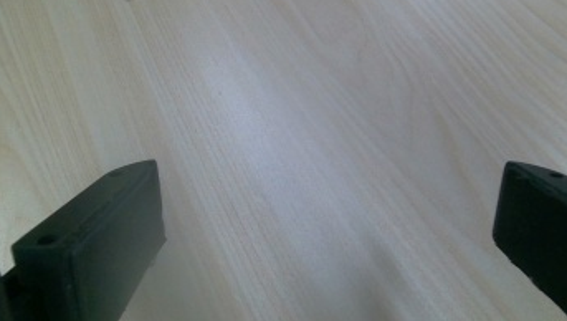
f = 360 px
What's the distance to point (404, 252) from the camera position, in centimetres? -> 14.8 centimetres
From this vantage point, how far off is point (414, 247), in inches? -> 5.9 inches
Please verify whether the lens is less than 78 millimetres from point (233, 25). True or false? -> False
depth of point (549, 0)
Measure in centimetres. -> 20.5 centimetres
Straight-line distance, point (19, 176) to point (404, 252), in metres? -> 0.167 metres
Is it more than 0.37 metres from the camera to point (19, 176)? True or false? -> False
